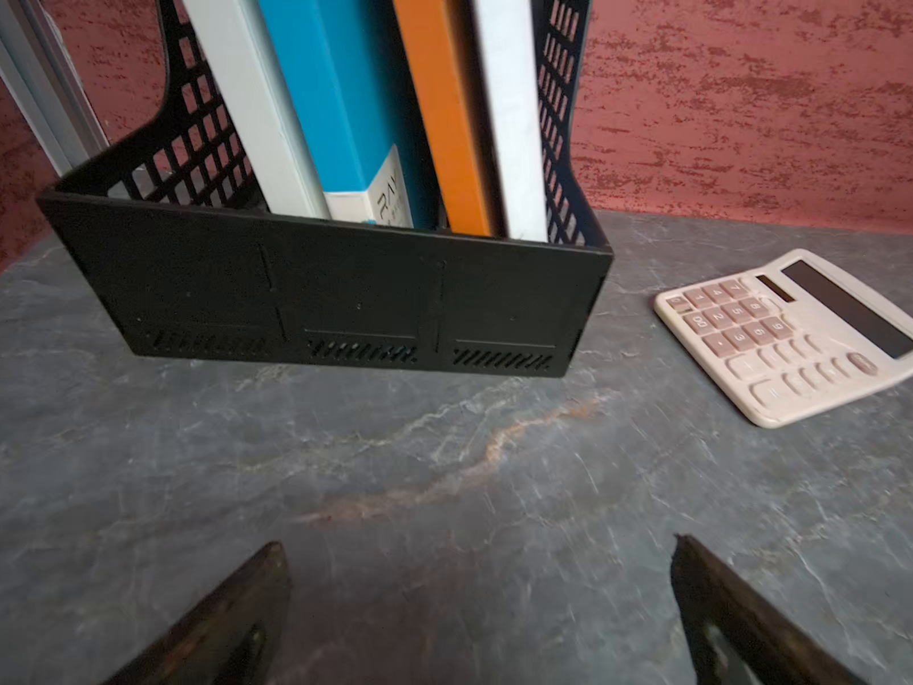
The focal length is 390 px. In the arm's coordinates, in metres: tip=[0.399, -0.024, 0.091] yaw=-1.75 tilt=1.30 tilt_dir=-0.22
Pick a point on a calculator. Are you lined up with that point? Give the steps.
Calculator: pixel (800, 341)
Where the gripper would land if it went straight down: (452, 641)
Error right in the image ≈ 0.236 m
Error up in the image ≈ 0.162 m
Image right, in the arm's axes = (cos(yaw), sin(yaw)) = (cos(-1.75), sin(-1.75)) = (-0.178, -0.984)
Image up, in the arm's axes = (-sin(yaw), cos(yaw)) = (0.984, -0.178)
Move = error right × image right + error up × image up = 0.236 × (-0.178, -0.984) + 0.162 × (0.984, -0.178) = (0.117, -0.261) m
New position = tip + move = (0.399, -0.024) + (0.117, -0.261) = (0.516, -0.285) m
Length of the move = √(0.117² + (-0.261)²) = 0.286 m
Lined up (within 0.02 m)? 0.286 ≥ 0.02, so no
